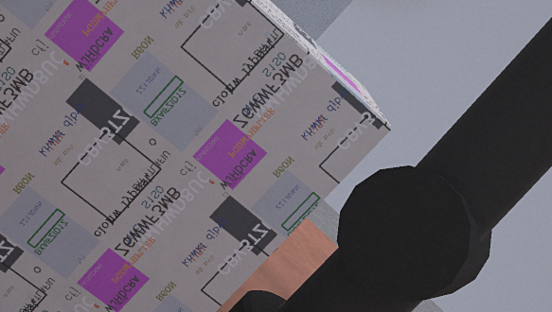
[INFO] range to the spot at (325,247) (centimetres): 106.9
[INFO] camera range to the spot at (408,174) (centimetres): 57.6
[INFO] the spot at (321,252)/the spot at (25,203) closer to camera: spot at (25,203)
